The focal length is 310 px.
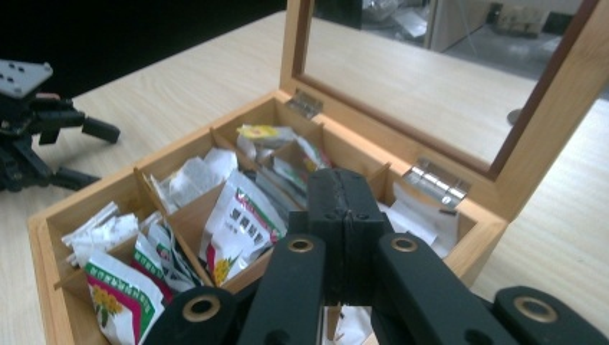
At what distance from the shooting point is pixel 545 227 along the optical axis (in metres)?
0.25

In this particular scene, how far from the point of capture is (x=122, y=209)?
0.836 feet

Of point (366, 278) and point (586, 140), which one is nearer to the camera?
point (366, 278)

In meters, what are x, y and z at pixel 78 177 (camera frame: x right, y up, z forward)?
(-0.236, -0.005, 0.324)

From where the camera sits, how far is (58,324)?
0.546ft

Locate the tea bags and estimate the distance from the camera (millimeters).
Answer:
(240, 222), 215 millimeters

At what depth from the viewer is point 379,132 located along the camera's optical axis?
230 mm

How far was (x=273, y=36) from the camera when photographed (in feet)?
1.92

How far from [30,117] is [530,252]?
1.615ft

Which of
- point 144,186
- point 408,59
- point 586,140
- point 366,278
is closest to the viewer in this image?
point 366,278

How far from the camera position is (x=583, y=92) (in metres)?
0.14

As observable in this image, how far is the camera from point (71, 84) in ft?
2.44

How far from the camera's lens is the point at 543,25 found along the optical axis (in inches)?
5.87

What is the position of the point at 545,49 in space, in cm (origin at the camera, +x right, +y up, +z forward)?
(11.6, 5.9, 14.9)

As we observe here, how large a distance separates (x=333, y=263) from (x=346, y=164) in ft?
0.59

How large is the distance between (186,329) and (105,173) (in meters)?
0.39

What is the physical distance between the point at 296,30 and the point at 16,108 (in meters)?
0.28

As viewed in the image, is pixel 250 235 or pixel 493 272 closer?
pixel 250 235
